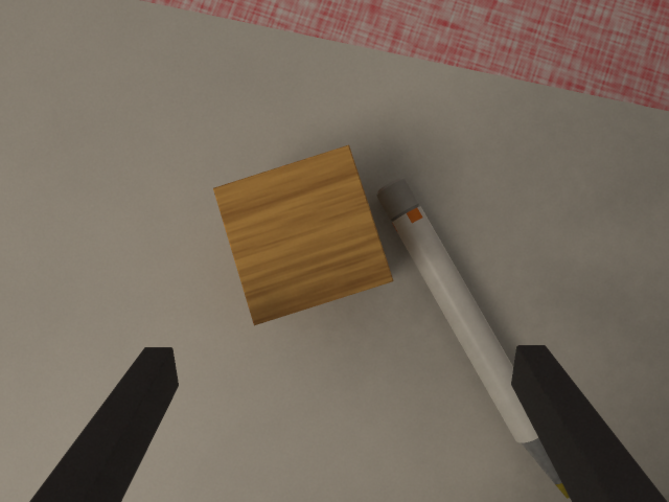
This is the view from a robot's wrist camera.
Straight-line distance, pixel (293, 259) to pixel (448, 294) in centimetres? roughly 5.4 cm
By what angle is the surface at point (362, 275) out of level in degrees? roughly 0°
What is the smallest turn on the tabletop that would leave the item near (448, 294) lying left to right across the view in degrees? roughly 61°
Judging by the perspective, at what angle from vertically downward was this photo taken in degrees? roughly 5°
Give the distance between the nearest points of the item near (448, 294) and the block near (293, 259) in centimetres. roughly 0.6 cm
